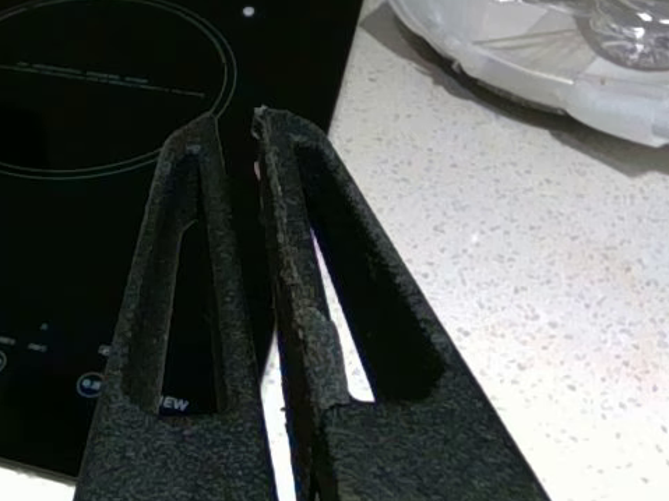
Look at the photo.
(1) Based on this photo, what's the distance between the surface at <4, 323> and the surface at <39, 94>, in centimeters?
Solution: 17.5 cm
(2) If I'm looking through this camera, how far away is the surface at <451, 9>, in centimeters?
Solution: 54.3 cm
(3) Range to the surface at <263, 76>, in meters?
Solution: 0.547 m
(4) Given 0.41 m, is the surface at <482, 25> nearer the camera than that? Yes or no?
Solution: No
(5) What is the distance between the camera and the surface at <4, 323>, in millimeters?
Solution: 406 mm
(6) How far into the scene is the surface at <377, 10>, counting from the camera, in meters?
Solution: 0.608 m
